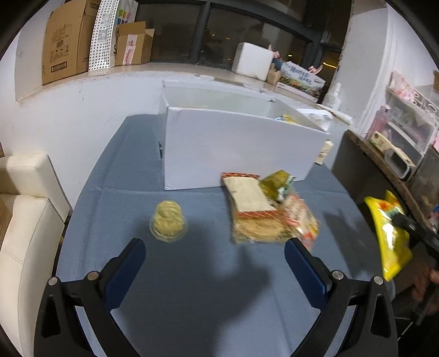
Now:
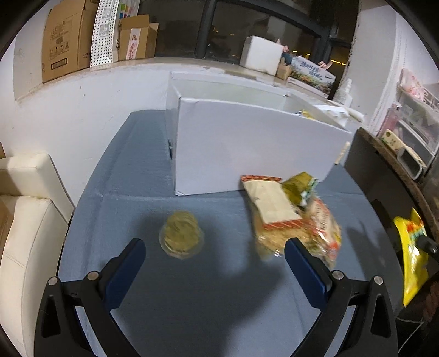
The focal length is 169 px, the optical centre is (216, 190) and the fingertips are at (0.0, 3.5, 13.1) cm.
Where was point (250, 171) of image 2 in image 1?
[230, 169]
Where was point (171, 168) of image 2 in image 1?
[162, 167]
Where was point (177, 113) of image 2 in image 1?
[165, 120]
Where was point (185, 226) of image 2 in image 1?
[171, 214]
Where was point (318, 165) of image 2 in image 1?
[298, 165]
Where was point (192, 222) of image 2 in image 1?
[178, 211]
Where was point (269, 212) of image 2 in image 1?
[245, 203]
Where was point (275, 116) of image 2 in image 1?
[256, 121]
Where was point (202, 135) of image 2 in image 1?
[187, 138]
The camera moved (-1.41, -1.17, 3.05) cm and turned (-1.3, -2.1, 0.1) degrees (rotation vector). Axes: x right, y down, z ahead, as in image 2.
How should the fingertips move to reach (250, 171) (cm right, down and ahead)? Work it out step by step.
Match in image 1: (230, 169)
Lens distortion: small
Corrected for the turn = (230, 169) rotated by (1.3, 2.1, -0.1) degrees = (236, 165)
Disparity in x = 236 - 250 = -14 px
Pixels from centre = 236 - 216 = 20 px
Depth = (focal length × move right - pixels from centre × move ahead) / disparity = (169 × (-1.41) - 20 × 3.05) / (-14) = (-238.29 - 61) / (-14) = -299.29 / (-14) = 21.4 cm
Right of the camera = (x - centre x) × depth / focal length = (250 - 216) × 21.4 / 169 = 4.3 cm
Down from the camera = (y - centre y) × depth / focal length = (171 - 190) × 21.4 / 169 = -2.4 cm
Offset = (right, down, depth) - fingertips = (4.3, -2.4, 21.4) - (0.0, 3.5, 13.1) = (4.3, -5.9, 8.3) cm
Would closing now pinch that exact spot? no
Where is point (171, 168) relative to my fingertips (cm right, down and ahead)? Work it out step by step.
Match in image 1: (162, 167)
Lens distortion: small
Corrected for the turn = (162, 167) rotated by (1.3, 2.1, -0.1) degrees = (169, 163)
Disparity in y = 163 - 168 = -5 px, too small to triangulate
Depth by eye ≈ 21.5 cm
Right of the camera = (x - centre x) × depth / focal length = (171 - 216) × 21.5 / 169 = -5.7 cm
Down from the camera = (y - centre y) × depth / focal length = (168 - 190) × 21.5 / 169 = -2.8 cm
Offset = (right, down, depth) - fingertips = (-5.7, -2.8, 21.5) - (0.0, 3.5, 13.1) = (-5.7, -6.3, 8.4) cm
Would closing now pinch that exact spot? no
